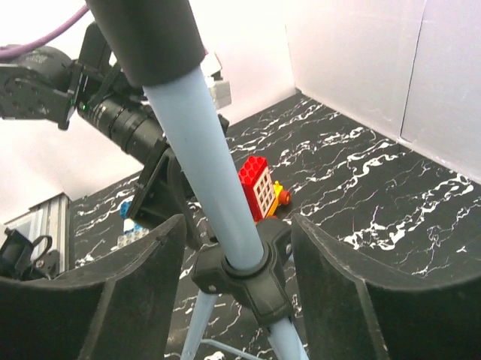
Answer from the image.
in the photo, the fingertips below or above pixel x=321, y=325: above
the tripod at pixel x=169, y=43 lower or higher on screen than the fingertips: higher
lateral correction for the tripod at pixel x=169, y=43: left
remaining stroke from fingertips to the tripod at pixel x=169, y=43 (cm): 1.1
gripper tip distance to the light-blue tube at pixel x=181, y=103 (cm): 7.0
